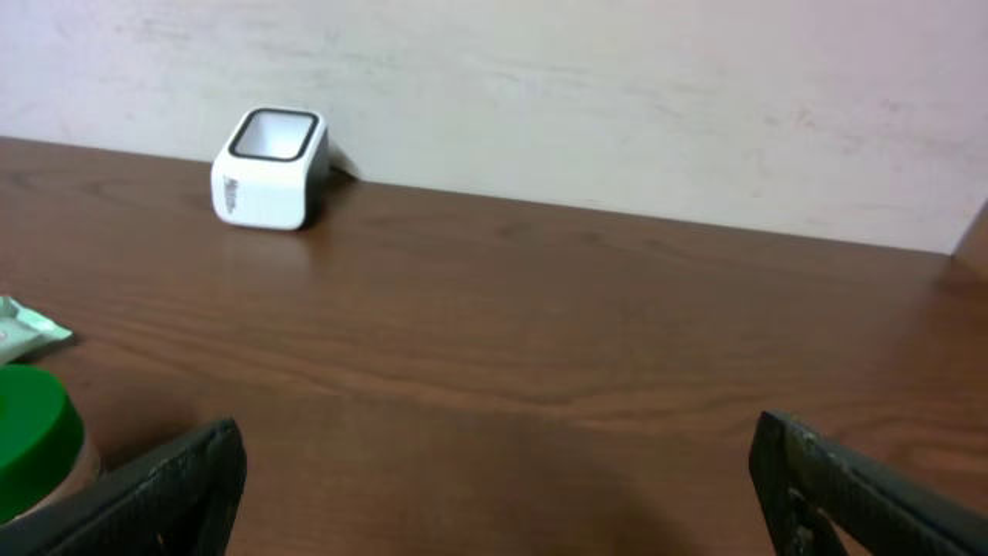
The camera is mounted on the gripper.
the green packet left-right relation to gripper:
Left
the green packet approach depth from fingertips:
19.5 centimetres
